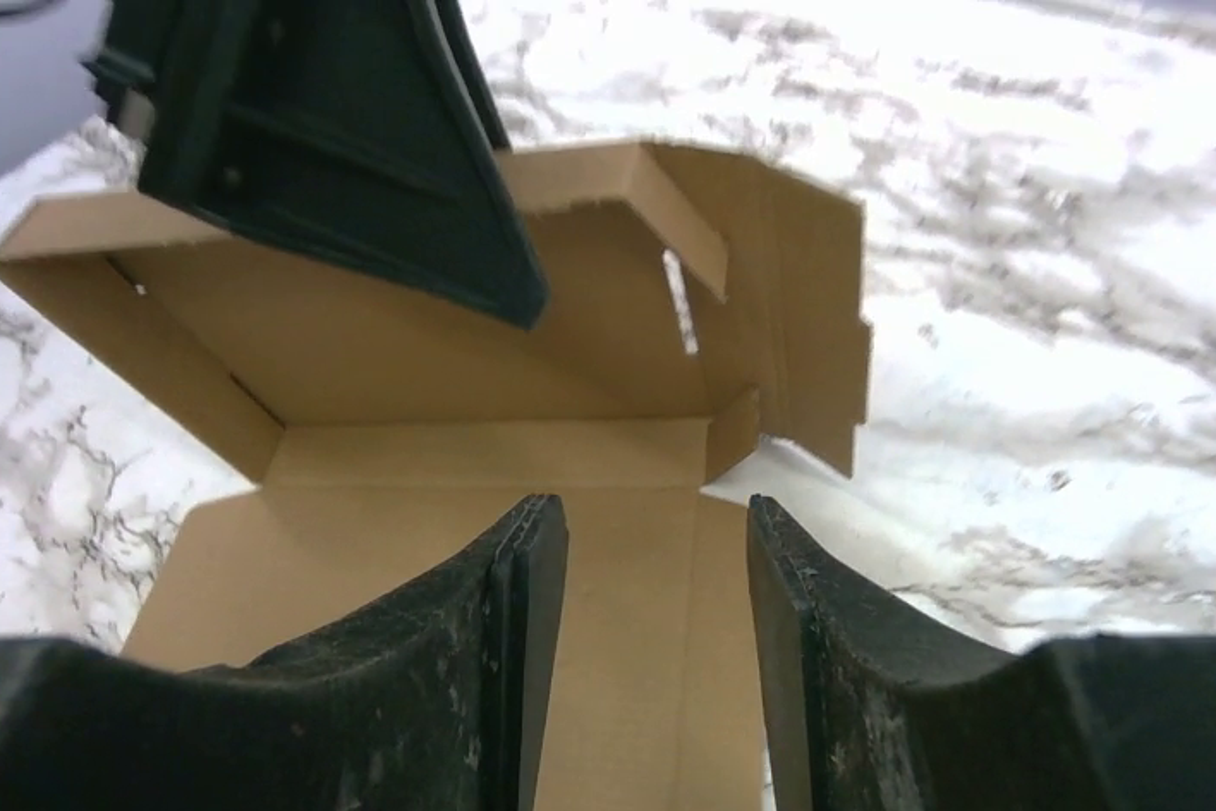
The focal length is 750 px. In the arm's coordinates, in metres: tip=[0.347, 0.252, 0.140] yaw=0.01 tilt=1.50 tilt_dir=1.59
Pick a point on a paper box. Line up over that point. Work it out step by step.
Paper box: at (399, 413)
Going straight down, the gripper lands at: (715, 690)
Error right in the image ≈ -0.130 m
Error up in the image ≈ 0.114 m
Image right, in the arm's axes = (cos(yaw), sin(yaw)) = (cos(0.01), sin(0.01)) = (1.000, 0.010)
Image up, in the arm's axes = (-sin(yaw), cos(yaw)) = (-0.010, 1.000)
Move = error right × image right + error up × image up = -0.130 × (1.000, 0.010) + 0.114 × (-0.010, 1.000) = (-0.131, 0.113) m
Target = tip + move = (0.347, 0.252) + (-0.131, 0.113) = (0.216, 0.365) m
Distance to move = √((-0.131)² + 0.113²) = 0.173 m
Already lined up (within 0.02 m)? 0.173 ≥ 0.02, so no
